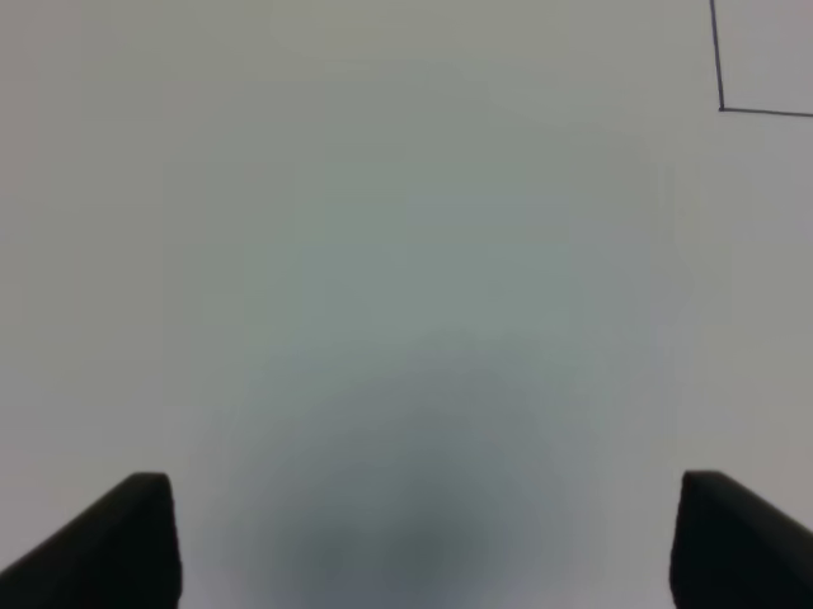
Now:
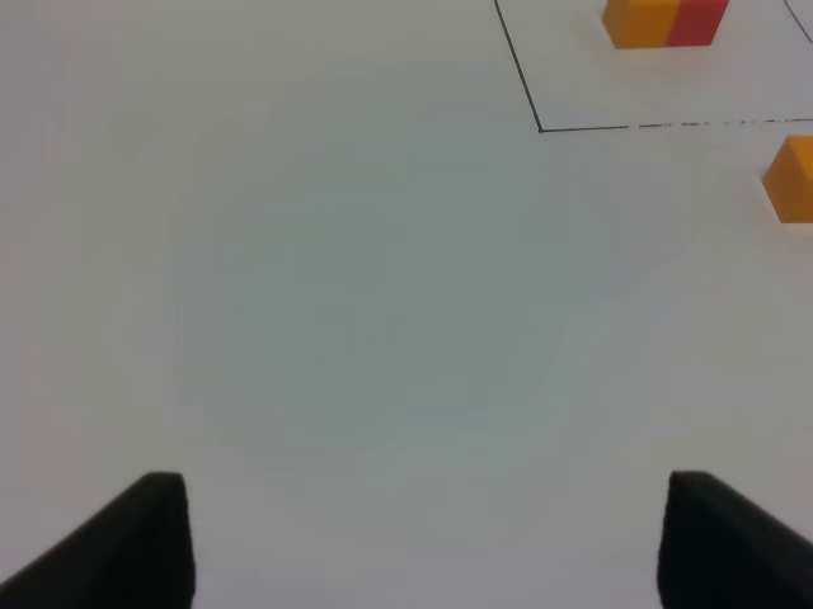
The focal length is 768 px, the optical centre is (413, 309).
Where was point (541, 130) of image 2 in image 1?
[722, 108]
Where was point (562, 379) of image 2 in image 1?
[678, 448]
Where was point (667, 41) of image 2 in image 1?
out of view
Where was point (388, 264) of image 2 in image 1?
[516, 278]
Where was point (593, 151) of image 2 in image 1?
[775, 150]
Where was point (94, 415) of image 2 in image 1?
[211, 421]
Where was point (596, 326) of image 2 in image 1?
[728, 388]
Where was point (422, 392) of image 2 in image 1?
[530, 442]
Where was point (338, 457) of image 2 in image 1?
[438, 502]
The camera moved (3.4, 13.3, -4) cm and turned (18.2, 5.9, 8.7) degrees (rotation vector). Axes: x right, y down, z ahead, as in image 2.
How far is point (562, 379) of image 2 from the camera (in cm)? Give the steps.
In image 1: (678, 448)
Lens distortion: small
With the camera's turn undone = (678, 448) rotated by (-18.2, -5.9, -8.7) degrees = (654, 673)
Shift in y = 673 − 379 = 294 px
Pixels from centre = 673 − 309 = 364 px
Depth = (focal length × move down − pixels from centre × move ahead) / shift = (768 × 13.3 − 364 × (-4)) / 294 = (10214.4 − (-1456)) / 294 = 11670.4 / 294 = 39.7 cm
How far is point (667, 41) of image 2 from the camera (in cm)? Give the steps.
In image 1: out of view, so can't triangulate
Estimated depth ≈ 58.1 cm
